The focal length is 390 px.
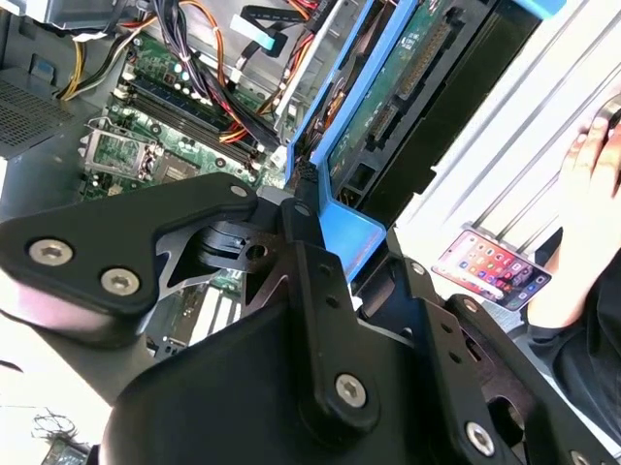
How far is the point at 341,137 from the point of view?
0.15m

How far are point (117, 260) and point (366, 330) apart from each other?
0.05 m

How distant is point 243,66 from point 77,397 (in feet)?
1.05

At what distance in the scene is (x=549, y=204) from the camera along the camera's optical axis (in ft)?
1.55

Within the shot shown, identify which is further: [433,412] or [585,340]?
[585,340]

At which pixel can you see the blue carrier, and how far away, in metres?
(351,228), 0.128 metres

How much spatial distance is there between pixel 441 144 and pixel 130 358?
101mm

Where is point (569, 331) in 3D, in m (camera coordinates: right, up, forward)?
(0.420, -0.164, 0.615)

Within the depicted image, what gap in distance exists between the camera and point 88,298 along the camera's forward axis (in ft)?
0.20

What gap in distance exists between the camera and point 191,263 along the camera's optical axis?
0.344ft

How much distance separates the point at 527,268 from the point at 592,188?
0.456ft

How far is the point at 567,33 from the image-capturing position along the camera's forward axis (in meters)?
0.38

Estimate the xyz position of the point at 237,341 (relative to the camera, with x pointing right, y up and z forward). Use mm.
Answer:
(-13, -20, 69)

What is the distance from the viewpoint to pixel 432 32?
0.11 m

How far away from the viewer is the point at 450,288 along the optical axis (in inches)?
21.01

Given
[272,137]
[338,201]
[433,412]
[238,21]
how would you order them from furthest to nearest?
[272,137], [238,21], [338,201], [433,412]

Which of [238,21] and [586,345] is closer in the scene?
[238,21]

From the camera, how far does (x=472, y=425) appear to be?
67 mm
